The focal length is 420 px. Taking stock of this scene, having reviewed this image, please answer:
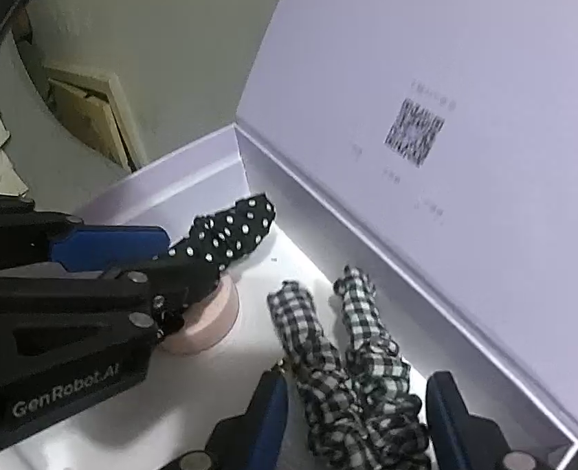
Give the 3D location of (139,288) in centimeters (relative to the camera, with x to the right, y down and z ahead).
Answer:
(-4.6, 1.6, 12.5)

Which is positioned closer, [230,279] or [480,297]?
[480,297]

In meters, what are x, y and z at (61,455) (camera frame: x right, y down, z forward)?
(-0.122, 0.107, 0.172)

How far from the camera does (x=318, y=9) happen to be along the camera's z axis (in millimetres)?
175

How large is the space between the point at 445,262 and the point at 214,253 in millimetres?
103

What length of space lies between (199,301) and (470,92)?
0.145 meters

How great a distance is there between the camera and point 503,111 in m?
0.115

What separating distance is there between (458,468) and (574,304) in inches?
2.51

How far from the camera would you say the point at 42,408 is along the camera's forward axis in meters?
0.076

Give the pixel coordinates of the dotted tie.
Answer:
(236, 223)

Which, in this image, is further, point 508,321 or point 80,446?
point 80,446

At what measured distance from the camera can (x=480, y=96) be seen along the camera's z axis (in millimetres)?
120

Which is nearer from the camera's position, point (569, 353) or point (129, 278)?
point (569, 353)

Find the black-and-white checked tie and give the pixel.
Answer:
(359, 416)

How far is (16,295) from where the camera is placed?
0.095 m

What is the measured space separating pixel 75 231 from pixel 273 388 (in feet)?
0.333

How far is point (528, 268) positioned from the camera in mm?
112

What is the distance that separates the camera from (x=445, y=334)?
0.465 feet

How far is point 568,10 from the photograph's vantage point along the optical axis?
0.093m
